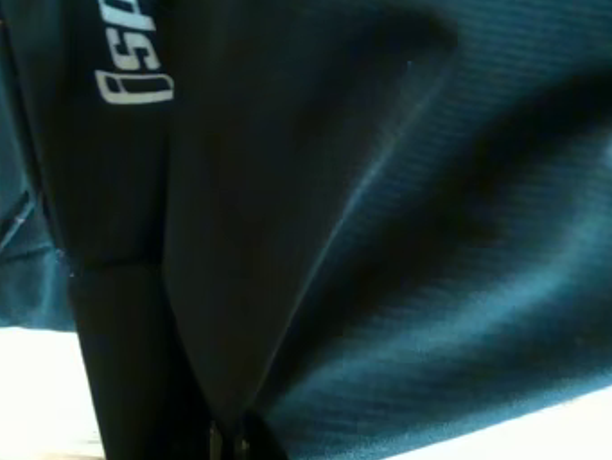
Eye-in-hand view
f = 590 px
Query: If I'm looking through this camera, how far away is point (x=15, y=245)?
(1) 27.8 centimetres
(2) 11.4 centimetres
(3) 17.8 centimetres
Result: 3
Query: depth from camera for point (x=45, y=441)
(1) 81.0 centimetres
(2) 32.2 centimetres
(3) 51.0 centimetres
Result: 2
Query: Need the camera-distance difference: point (x=26, y=369) minus point (x=562, y=202).
(1) 7.1 centimetres
(2) 12.4 centimetres
(3) 21.6 centimetres
Result: 1
